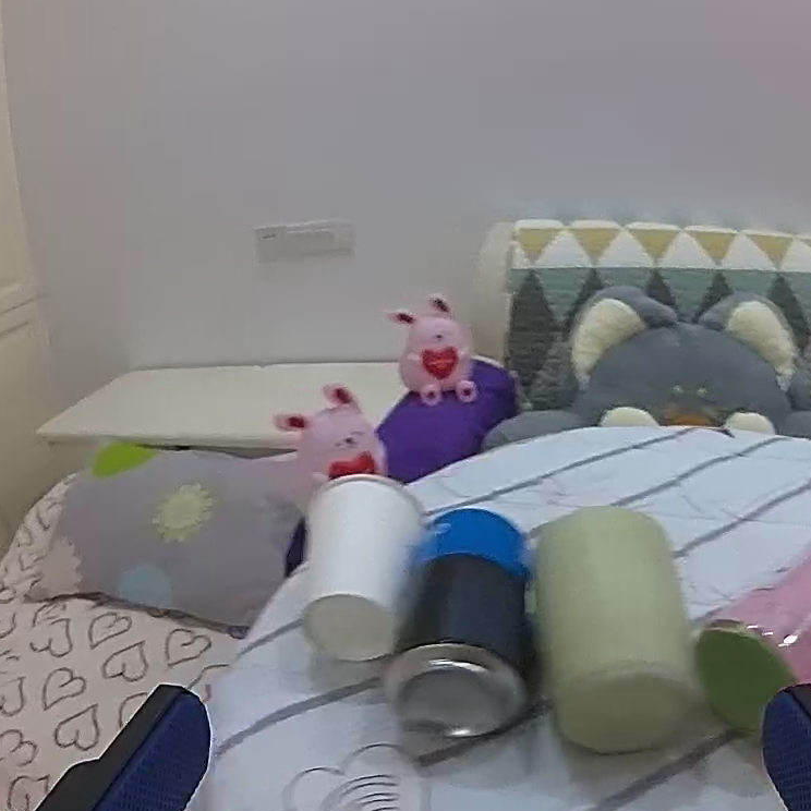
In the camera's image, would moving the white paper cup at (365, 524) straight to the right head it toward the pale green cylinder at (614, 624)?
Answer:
yes
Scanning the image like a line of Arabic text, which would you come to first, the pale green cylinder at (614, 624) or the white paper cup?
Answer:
the pale green cylinder
